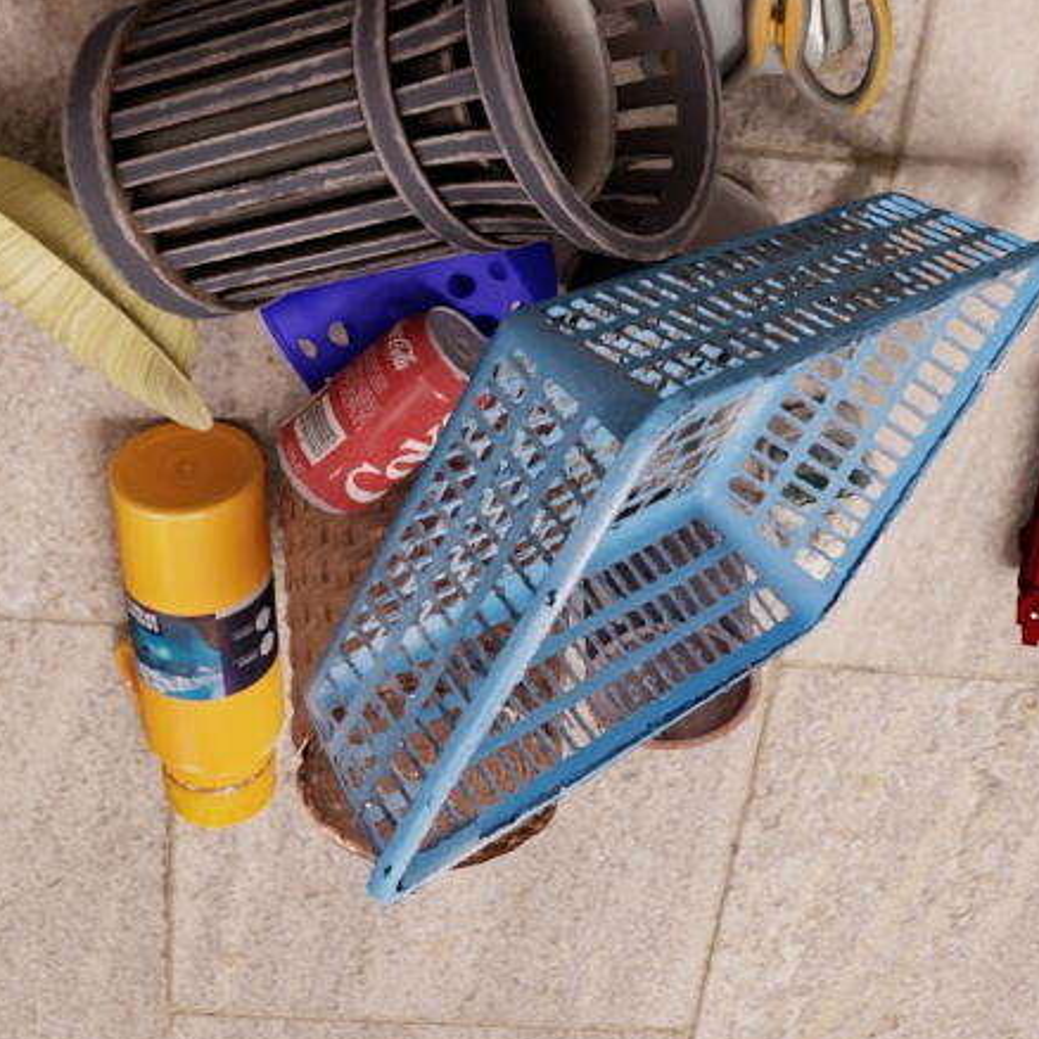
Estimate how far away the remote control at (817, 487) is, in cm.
113.7
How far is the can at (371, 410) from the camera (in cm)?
96.2
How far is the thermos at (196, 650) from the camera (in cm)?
113.9
